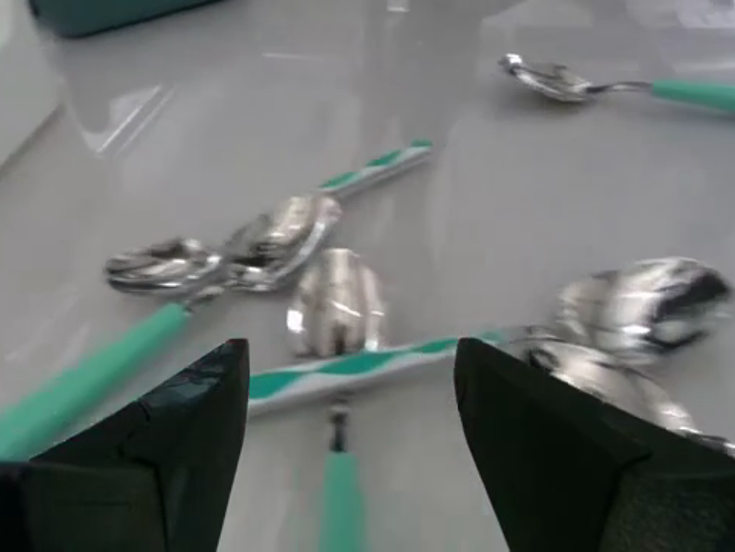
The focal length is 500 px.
(1) If I tell a helper to swap the silver spoon seen at (548, 77) with the mint-green handle seen at (17, 431), in which direction would they carry the silver spoon seen at (548, 77) across the image, left or right?
Solution: Left.
(2) If the silver spoon seen at (548, 77) drifted to the right in the image, would it gain clearance from the mint-green handle seen at (17, 431)?
Solution: Yes.
(3) With depth measured from the camera, does `depth(the mint-green handle seen at (17, 431)) > depth(the silver spoon seen at (548, 77))` hold?
Solution: No.
(4) If they were matching objects, which would take up fewer pixels in this wrist-camera shot, the mint-green handle seen at (17, 431) or the silver spoon seen at (548, 77)?
Solution: The silver spoon.
